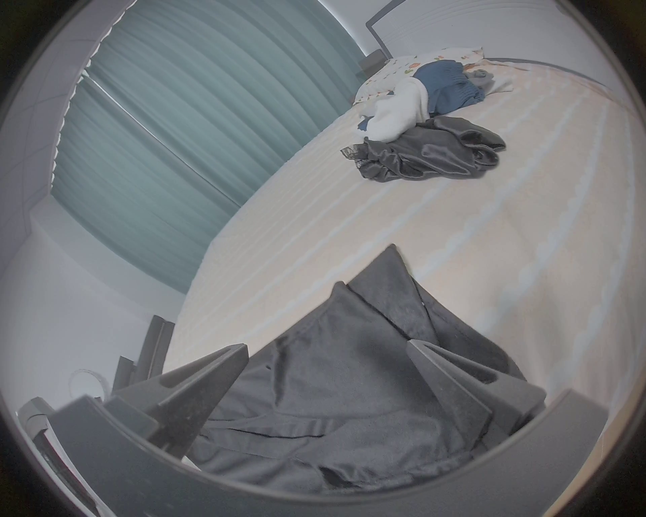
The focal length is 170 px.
**Question:** Next, the distance between point x=437, y=118 and point x=251, y=182. Report lengths in inches. Just the number.
**Answer:** 60.4

**Question:** What's the distance from my viewpoint to point x=437, y=118? Report lengths in inches. Just the number.
**Answer:** 7.9

**Question:** Point x=397, y=246 and point x=393, y=370: which of them is farther from the lens?
**Answer:** point x=397, y=246

**Question:** Estimate the distance from the camera to point x=251, y=182. Report lengths in inches. Just the number.
**Answer:** 55.8

**Question:** By what amount is point x=190, y=261 deeper than point x=261, y=217? Report lengths in inches. Just the number.
**Answer:** 43.5

**Question:** What's the distance from my viewpoint to point x=169, y=176? Report lengths in inches. Just the number.
**Answer:** 45.7

